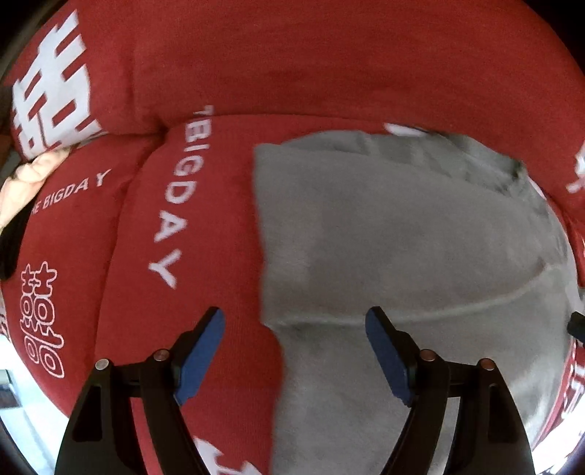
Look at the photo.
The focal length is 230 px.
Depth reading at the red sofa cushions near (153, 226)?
Roughly 18.9cm.

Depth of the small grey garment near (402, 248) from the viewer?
Roughly 15.0cm.

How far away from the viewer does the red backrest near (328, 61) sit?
Roughly 13.3cm.

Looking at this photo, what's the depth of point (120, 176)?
Roughly 22.9cm.

